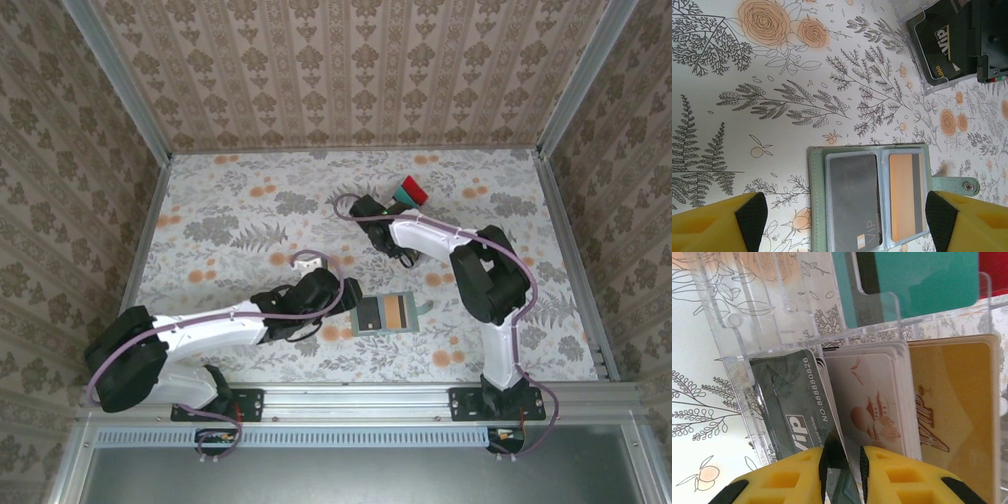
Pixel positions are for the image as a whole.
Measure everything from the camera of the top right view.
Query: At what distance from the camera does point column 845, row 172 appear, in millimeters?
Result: 178 millimeters from the camera.
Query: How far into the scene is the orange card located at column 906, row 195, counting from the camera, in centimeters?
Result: 21.6 centimeters or so.
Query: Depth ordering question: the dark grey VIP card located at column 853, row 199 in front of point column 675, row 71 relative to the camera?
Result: No
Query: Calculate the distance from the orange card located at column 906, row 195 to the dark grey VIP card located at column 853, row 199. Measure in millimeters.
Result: Looks like 69 millimeters.
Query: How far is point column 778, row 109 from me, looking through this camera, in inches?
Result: 6.4 inches, roughly.
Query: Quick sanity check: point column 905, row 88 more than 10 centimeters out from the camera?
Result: Yes
